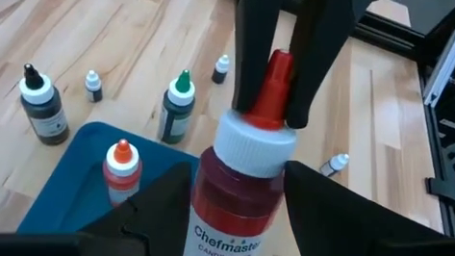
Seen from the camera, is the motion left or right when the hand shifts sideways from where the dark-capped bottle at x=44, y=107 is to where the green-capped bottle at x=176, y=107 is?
right
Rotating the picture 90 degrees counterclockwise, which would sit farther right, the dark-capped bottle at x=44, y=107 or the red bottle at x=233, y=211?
the red bottle
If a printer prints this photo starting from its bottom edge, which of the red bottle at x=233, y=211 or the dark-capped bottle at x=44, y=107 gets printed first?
the red bottle
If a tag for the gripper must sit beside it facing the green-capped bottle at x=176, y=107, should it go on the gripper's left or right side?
left
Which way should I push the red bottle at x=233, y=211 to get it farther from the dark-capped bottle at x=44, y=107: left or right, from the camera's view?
right
